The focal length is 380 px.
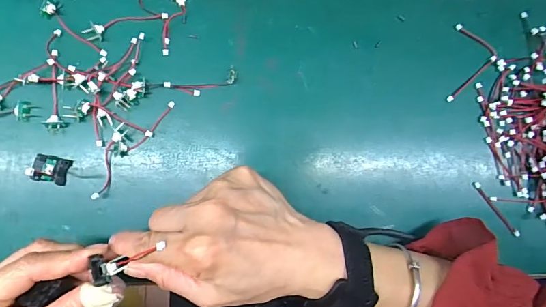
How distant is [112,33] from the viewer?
0.311 meters

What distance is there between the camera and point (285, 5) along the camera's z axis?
0.326 m

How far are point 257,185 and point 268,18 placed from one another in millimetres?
153

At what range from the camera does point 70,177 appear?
307 mm

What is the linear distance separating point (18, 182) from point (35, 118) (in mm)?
52

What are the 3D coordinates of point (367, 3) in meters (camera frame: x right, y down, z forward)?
(0.081, -0.129, 0.329)

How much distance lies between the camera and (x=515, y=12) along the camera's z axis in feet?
1.112

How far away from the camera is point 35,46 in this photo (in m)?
0.307

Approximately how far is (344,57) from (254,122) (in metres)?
0.095

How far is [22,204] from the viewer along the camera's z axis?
30.2cm

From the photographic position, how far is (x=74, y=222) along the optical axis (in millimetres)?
304

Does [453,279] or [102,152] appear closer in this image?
[453,279]

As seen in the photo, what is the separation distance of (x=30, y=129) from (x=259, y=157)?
7.18 inches

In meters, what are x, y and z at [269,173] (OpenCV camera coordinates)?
(-0.003, 0.017, 0.320)

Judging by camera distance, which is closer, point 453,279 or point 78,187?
point 453,279

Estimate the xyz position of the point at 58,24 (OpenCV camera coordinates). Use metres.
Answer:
(-0.171, -0.103, 0.307)

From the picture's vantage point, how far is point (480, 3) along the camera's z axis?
0.339m

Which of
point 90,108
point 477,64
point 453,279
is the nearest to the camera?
point 453,279

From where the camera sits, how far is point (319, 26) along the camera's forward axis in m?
0.327

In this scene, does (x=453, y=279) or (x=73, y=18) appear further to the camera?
(x=73, y=18)

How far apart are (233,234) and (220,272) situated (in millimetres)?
22

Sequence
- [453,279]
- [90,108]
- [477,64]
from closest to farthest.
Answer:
[453,279]
[90,108]
[477,64]

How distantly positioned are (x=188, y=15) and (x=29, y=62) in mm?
132
